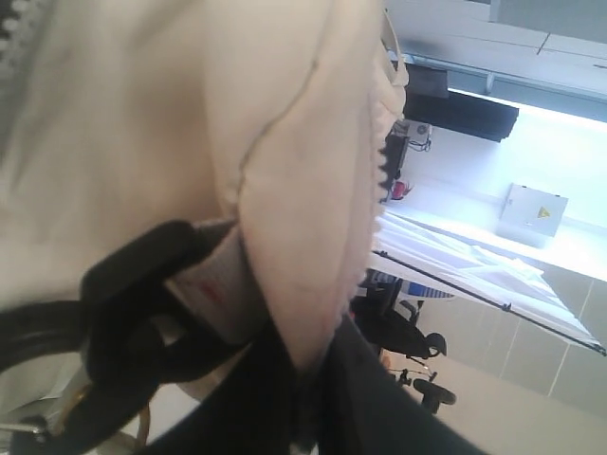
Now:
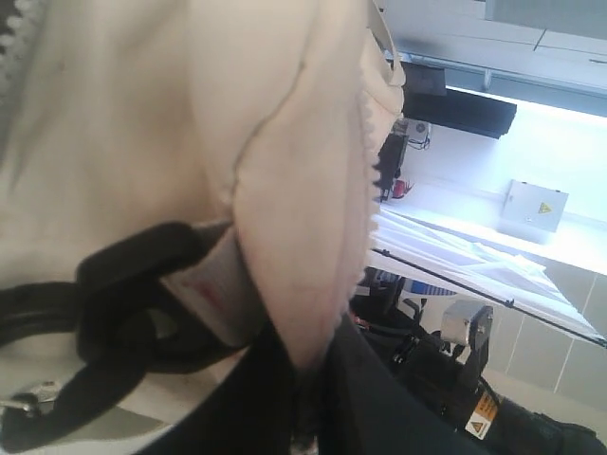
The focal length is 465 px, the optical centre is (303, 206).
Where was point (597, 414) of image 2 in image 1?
[591, 420]
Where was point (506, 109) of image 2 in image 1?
[508, 113]
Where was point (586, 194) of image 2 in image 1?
[586, 200]
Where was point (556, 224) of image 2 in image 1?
[555, 228]
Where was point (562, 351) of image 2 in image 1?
[557, 355]
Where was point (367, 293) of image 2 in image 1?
[365, 294]
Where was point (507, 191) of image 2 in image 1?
[507, 195]
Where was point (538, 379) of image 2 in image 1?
[533, 384]
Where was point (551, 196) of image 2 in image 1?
[551, 201]
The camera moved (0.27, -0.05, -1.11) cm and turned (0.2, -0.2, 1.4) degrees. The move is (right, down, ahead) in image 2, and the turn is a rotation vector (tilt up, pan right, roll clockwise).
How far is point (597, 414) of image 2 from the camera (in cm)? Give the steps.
Same point in image 1: (591, 420)
Lens distortion: small
Without the rotation = (591, 420) rotated by (-0.2, 0.2, -1.4) degrees = (599, 415)
Shift in x = 599 − 597 = 2 px, too small to triangulate
Depth ≈ 321.1 cm
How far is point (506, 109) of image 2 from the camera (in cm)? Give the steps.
Same point in image 1: (508, 113)
Lens distortion: small
Without the rotation = (508, 113) rotated by (-0.2, 0.2, -1.4) degrees = (507, 110)
Shift in x = 507 − 506 = 1 px, too small to triangulate
Depth ≈ 337.6 cm
